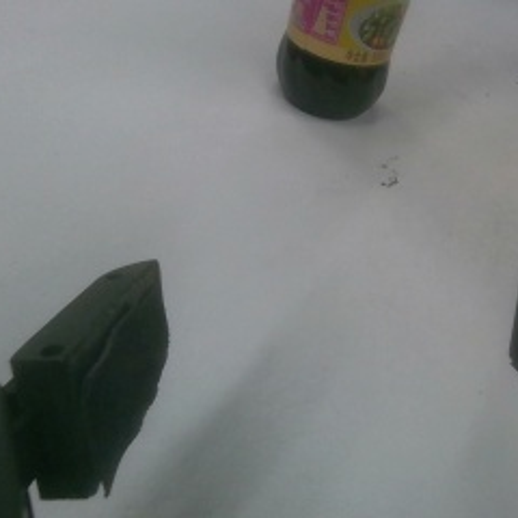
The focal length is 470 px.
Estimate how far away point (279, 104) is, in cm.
27.5
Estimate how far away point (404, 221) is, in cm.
22.6
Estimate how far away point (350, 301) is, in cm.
18.7
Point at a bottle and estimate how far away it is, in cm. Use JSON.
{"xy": [342, 31], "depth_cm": 23.3}
